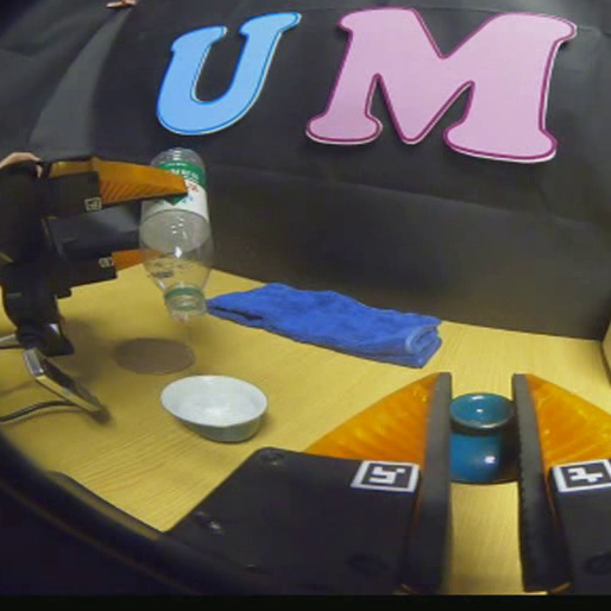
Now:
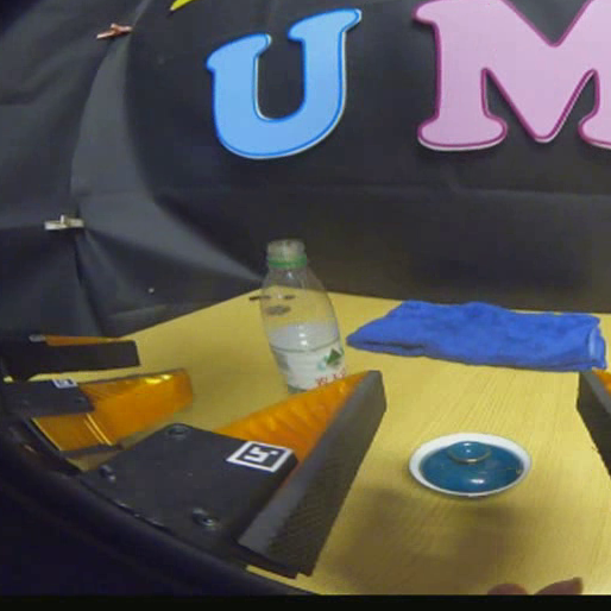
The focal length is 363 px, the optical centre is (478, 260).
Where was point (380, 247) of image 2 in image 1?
[258, 228]
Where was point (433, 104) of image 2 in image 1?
[326, 101]
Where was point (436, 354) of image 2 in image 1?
[272, 327]
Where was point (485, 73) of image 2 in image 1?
[376, 78]
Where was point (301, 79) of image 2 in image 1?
[234, 68]
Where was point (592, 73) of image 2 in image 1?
[469, 84]
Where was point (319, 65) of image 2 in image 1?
[251, 59]
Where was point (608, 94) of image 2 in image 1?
[478, 105]
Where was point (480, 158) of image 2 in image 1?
[355, 154]
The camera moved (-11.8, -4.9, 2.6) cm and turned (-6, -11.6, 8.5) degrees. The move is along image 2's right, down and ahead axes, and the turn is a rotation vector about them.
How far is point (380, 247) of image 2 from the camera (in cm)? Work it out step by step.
Match in image 1: (258, 228)
Lens distortion: too large to triangulate
Estimated depth ≈ 56.5 cm
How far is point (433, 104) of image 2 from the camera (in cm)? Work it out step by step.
Match in image 1: (326, 101)
Lens distortion: too large to triangulate
Estimated depth ≈ 44.7 cm
